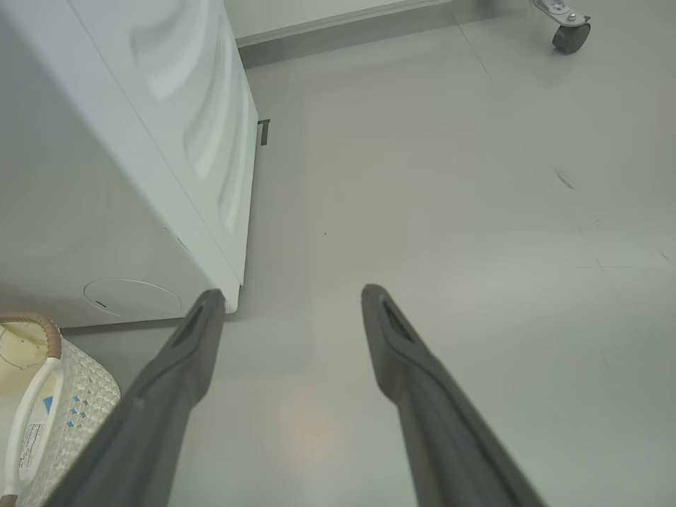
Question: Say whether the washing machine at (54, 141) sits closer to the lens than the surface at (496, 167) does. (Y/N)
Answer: Y.

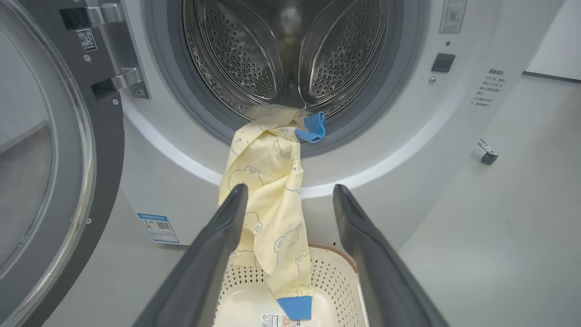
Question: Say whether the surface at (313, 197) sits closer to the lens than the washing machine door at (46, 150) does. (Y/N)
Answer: N.

